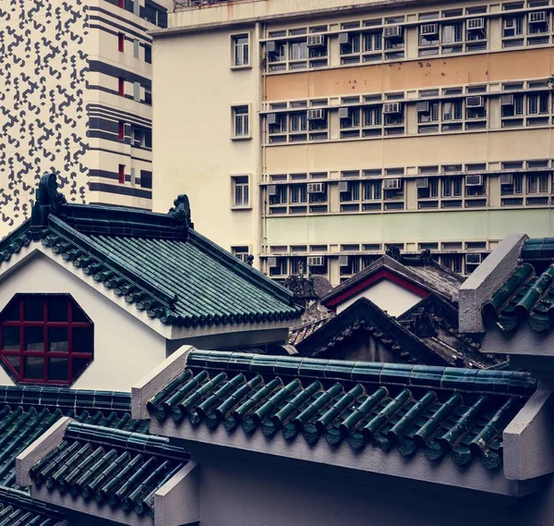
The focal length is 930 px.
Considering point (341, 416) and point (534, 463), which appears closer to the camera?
point (534, 463)

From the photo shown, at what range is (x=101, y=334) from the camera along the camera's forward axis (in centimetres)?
1465

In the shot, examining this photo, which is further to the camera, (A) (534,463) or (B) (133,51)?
(B) (133,51)

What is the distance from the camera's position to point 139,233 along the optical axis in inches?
668

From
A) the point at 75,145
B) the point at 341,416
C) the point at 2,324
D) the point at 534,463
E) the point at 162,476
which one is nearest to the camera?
the point at 534,463

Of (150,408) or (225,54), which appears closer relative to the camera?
(150,408)

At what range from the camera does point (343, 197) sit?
4544cm

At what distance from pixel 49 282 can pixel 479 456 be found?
30.6 feet

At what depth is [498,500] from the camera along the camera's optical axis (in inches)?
308

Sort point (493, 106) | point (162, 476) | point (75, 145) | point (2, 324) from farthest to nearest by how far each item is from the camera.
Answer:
point (75, 145) > point (493, 106) > point (2, 324) > point (162, 476)

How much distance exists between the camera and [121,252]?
51.7 ft

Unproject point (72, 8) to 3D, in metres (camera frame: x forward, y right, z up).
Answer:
(53.00, -11.63, 14.44)

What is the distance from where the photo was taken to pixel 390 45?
44469 millimetres

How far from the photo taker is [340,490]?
9195 mm

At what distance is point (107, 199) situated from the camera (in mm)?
53469

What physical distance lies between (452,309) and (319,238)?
22.3 m

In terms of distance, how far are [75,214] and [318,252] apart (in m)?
30.6

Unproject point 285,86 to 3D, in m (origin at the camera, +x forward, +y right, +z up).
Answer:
(47.03, 0.44, 8.90)

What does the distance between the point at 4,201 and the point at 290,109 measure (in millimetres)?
19860

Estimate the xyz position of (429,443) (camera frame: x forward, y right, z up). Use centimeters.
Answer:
(792, 130, -153)

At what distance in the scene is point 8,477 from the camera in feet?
42.1

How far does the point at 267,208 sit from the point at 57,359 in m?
32.8

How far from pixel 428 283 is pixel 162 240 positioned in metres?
12.3
